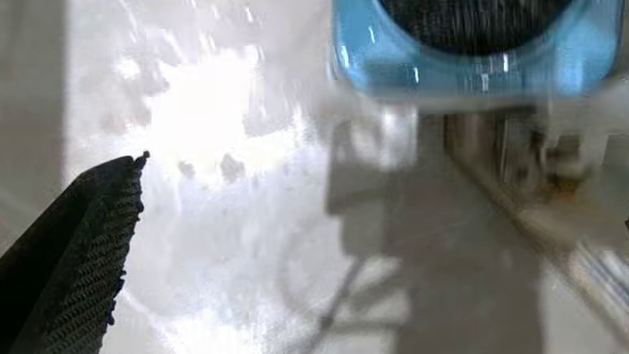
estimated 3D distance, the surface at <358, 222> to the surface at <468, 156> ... 7.9 cm
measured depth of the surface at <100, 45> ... 40.8 cm
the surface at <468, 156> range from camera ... 40.4 cm
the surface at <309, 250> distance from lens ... 43.2 cm
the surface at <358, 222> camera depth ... 43.0 cm
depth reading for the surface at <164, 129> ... 41.5 cm
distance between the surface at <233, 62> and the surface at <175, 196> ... 8.8 cm
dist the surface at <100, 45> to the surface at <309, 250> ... 17.3 cm
